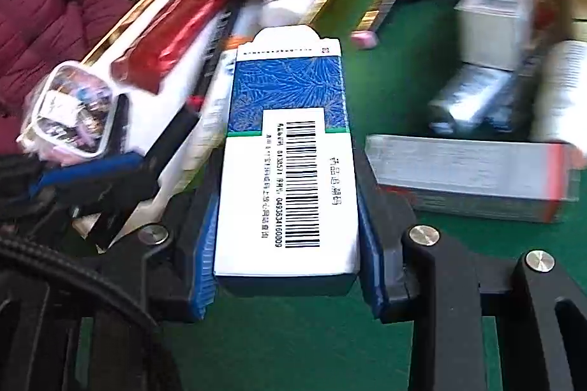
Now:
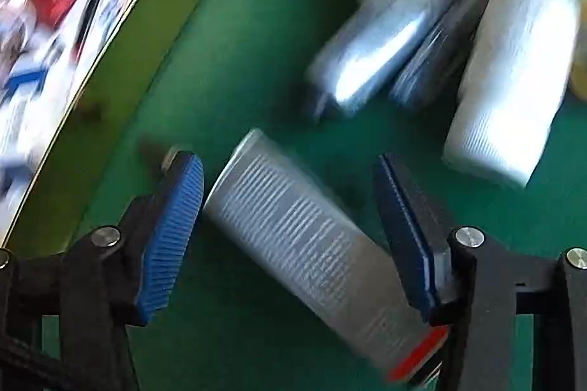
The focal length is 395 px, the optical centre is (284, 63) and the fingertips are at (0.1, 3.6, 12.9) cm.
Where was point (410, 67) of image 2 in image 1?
[504, 103]
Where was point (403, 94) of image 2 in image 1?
[500, 121]
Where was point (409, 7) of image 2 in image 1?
[496, 63]
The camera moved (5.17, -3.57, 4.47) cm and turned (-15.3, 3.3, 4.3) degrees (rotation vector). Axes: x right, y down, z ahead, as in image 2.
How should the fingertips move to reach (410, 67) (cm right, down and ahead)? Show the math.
Match in image 1: (504, 103)
Lens distortion: significant, but it mostly cancels in the depth
With the camera's turn undone = (504, 103) rotated by (15.3, -3.3, -4.3) degrees = (476, -18)
Parallax in y = -18 − 67 = -85 px
Pixels from centre = -18 − 63 = -81 px
Depth = (focal length × move down − pixels from centre × move ahead) ÷ parallax = (395 × (-3.57) − (-81) × 4.47) ÷ (-85) = (-1410.15 − (-362.07)) ÷ (-85) = -1048.08 ÷ (-85) = 12.3 cm
Right of the camera = (x − centre x) × depth ÷ focal length = (410 − 284) × 12.3 ÷ 395 = 3.9 cm
Down from the camera = (y − centre y) × depth ÷ focal length = (67 − 63) × 12.3 ÷ 395 = 0.1 cm
Offset = (right, down, depth) − fingertips = (3.9, 0.1, 12.3) − (0.1, 3.6, 12.9) = (3.8, -3.5, -0.6) cm
Is that point where the fingertips would close? no
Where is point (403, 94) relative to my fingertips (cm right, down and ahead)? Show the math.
Match in image 1: (500, 121)
Lens distortion: significant, but it mostly cancels in the depth
With the camera's turn undone = (500, 121) rotated by (15.3, -3.3, -4.3) degrees = (471, 0)
Parallax in y = 0 − 94 = -94 px
Pixels from centre = 0 − 63 = -63 px
Depth = (focal length × move down − pixels from centre × move ahead) ÷ parallax = (395 × (-3.57) − (-63) × 4.47) ÷ (-94) = (-1410.15 − (-281.61)) ÷ (-94) = -1128.54 ÷ (-94) = 12.0 cm
Right of the camera = (x − centre x) × depth ÷ focal length = (403 − 284) × 12.0 ÷ 395 = 3.6 cm
Down from the camera = (y − centre y) × depth ÷ focal length = (94 − 63) × 12.0 ÷ 395 = 0.9 cm
Offset = (right, down, depth) − fingertips = (3.6, 0.9, 12.0) − (0.1, 3.6, 12.9) = (3.5, -2.7, -0.9) cm
Is that point where the fingertips would close? no
